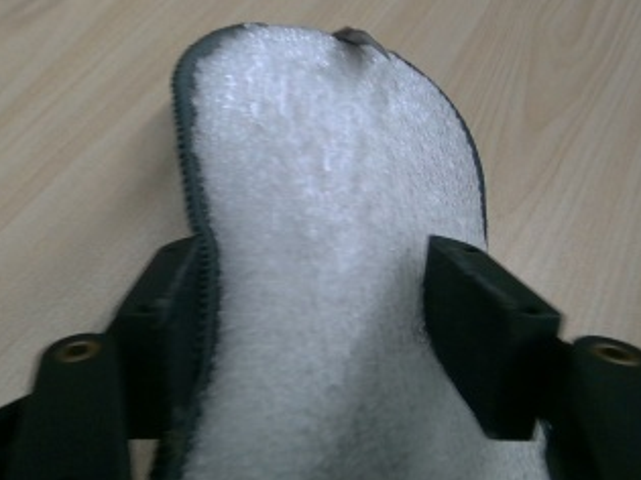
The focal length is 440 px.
Looking at pixel 64,407 and pixel 263,175, the one further back is pixel 263,175.
Along the camera's viewing axis, pixel 515,157 is 16.1 cm out.
From the viewpoint of this photo, pixel 51,238 is 11.6 cm away.
Pixel 182,253 sits 8.6 cm from the camera.
Pixel 263,175 and pixel 51,238 sit about 6.4 cm from each other.
The range from the camera to pixel 615,45 is 19.7 cm.
